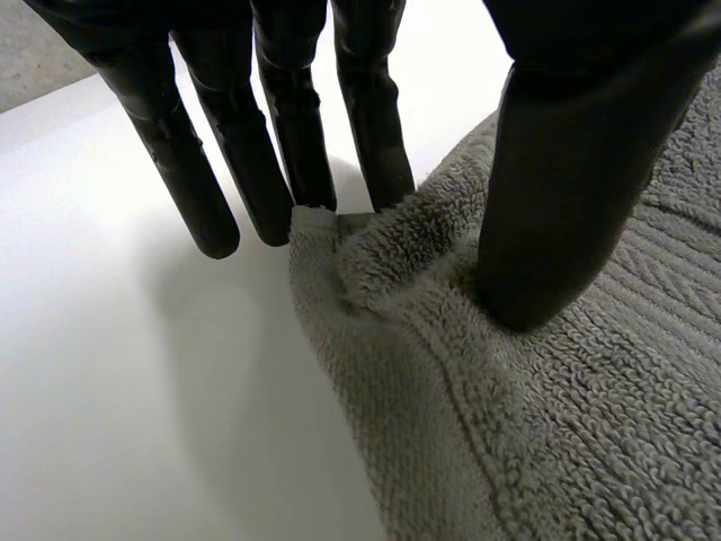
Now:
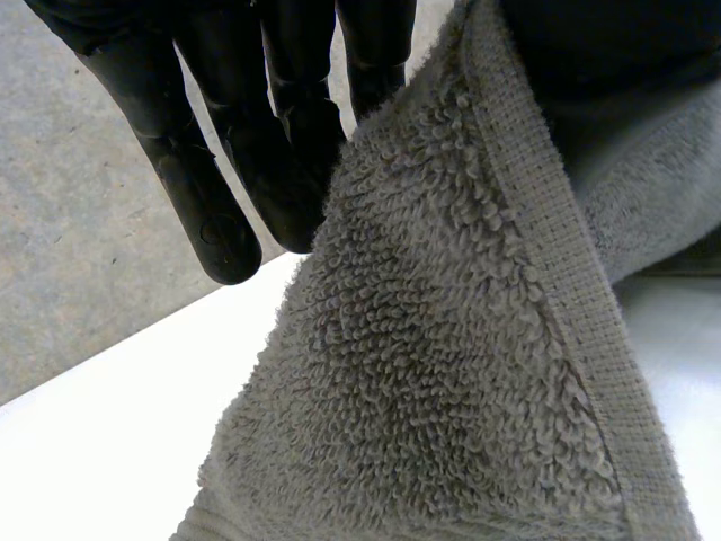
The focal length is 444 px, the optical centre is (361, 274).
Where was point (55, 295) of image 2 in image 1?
out of view
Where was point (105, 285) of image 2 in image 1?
out of view
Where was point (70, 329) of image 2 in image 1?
out of view
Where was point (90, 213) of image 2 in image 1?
out of view
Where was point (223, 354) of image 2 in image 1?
[46, 174]
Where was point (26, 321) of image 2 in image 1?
out of view
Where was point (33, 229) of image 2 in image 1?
out of view
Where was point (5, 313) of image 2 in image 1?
out of view
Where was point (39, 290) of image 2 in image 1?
out of view
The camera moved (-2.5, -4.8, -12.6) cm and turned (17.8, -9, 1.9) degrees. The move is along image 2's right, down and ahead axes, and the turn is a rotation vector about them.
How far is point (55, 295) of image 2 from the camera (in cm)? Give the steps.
Match in image 1: out of view, so can't triangulate
Estimated depth ≈ 54.6 cm
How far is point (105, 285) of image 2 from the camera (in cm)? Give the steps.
Match in image 1: out of view, so can't triangulate
Estimated depth ≈ 57.3 cm
